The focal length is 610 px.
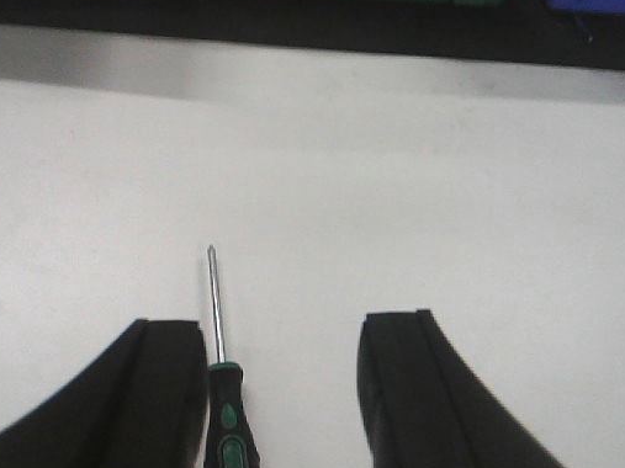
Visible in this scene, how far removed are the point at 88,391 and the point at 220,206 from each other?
420mm

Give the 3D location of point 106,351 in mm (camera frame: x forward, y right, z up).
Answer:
(96, -32, -18)

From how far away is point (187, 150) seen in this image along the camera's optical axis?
52.8 centimetres

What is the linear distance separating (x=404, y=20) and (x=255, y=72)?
0.18 metres

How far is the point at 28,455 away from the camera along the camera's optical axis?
69 mm

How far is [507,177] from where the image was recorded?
57.6 cm

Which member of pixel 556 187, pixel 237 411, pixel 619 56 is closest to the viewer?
pixel 237 411

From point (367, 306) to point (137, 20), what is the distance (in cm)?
38.2

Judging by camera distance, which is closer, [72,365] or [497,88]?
[72,365]

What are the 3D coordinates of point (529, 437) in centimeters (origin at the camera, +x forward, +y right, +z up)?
(8.1, 2.7, -2.6)

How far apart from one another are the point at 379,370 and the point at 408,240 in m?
0.43

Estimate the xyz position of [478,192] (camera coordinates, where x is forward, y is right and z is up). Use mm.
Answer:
(558, 150, 38)

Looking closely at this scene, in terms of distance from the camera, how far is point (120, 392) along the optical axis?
0.08 m

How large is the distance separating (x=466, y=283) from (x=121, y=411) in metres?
0.44

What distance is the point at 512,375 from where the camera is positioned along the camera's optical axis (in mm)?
452

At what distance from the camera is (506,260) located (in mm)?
516

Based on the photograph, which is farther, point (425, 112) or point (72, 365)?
point (425, 112)

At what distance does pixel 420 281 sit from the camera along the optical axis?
48.8 centimetres

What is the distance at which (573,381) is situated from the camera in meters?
0.46

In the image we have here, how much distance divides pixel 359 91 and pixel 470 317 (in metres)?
0.26

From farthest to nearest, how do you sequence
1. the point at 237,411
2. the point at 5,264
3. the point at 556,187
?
the point at 556,187, the point at 5,264, the point at 237,411

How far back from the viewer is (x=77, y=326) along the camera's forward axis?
41.3 centimetres

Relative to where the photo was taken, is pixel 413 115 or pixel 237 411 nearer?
pixel 237 411
